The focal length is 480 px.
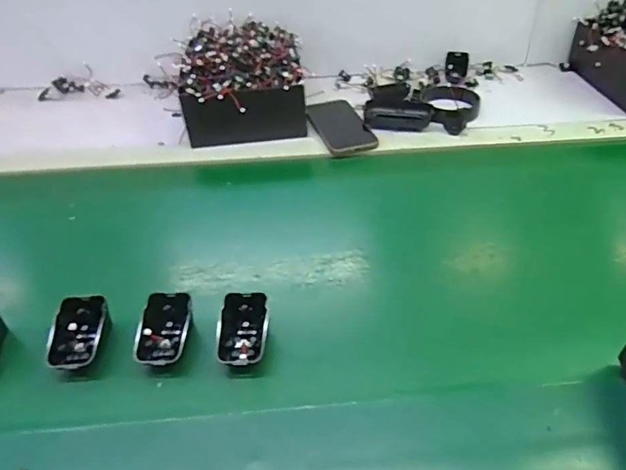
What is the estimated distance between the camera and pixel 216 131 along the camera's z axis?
69.4cm

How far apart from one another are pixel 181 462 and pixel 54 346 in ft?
0.541

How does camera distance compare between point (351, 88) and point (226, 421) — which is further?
point (351, 88)

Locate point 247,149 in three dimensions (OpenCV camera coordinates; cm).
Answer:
(-9.6, -12.8, 73.2)

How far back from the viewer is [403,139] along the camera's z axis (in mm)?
734

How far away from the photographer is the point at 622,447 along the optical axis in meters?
0.362

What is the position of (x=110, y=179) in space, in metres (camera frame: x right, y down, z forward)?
(-0.338, -0.093, 0.836)

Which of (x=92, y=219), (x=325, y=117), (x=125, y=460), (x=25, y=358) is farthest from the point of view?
(x=92, y=219)

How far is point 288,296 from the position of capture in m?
0.517

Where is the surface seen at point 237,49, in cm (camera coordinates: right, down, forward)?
(-11.3, -28.2, 74.6)

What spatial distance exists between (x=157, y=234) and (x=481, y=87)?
67.4 cm

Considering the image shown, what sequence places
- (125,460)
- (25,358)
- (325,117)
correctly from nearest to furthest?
1. (125,460)
2. (25,358)
3. (325,117)

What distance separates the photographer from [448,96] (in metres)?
0.777

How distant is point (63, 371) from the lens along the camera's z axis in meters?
0.463

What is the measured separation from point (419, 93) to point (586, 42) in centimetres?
33.3

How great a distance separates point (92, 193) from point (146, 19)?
2.404 feet

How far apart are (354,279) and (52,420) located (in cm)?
30.7

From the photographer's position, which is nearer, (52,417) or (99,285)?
(52,417)

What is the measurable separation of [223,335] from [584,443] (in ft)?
1.047

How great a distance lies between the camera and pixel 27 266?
0.896 metres

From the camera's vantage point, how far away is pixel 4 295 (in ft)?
2.958

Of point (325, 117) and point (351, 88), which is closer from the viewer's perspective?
point (325, 117)

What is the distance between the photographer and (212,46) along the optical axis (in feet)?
2.564
